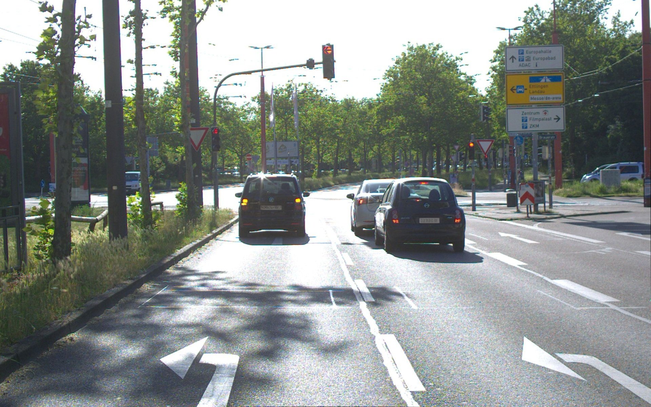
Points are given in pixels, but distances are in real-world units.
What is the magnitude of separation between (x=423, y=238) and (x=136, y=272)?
921 cm

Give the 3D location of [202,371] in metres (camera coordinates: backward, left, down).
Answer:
(-9.40, 0.97, 1.39)

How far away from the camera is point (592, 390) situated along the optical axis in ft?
28.3

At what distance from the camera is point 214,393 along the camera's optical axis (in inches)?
328

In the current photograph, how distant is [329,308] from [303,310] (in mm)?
395

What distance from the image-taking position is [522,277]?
18.3 metres

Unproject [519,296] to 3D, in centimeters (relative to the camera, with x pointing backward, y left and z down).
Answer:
(-1537, -259, 127)

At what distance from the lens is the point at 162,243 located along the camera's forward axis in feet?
72.3

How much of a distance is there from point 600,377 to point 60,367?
434 cm

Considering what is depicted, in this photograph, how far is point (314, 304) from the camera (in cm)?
1444

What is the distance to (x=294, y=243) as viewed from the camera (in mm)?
27127

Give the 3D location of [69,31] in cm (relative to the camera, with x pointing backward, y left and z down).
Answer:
(-1495, 327, -214)

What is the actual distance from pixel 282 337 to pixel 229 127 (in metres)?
25.2

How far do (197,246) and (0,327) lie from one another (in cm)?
1404

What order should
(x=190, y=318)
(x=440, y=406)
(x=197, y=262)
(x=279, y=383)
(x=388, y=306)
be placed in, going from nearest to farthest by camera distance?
1. (x=440, y=406)
2. (x=279, y=383)
3. (x=190, y=318)
4. (x=388, y=306)
5. (x=197, y=262)

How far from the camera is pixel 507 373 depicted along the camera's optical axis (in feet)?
30.5

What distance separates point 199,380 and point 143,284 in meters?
6.64

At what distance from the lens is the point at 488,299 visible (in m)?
15.0

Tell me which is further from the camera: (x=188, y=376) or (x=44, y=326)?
(x=44, y=326)

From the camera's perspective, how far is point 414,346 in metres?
10.8

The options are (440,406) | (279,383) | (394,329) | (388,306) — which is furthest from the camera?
(388,306)

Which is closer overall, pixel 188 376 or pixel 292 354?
pixel 188 376
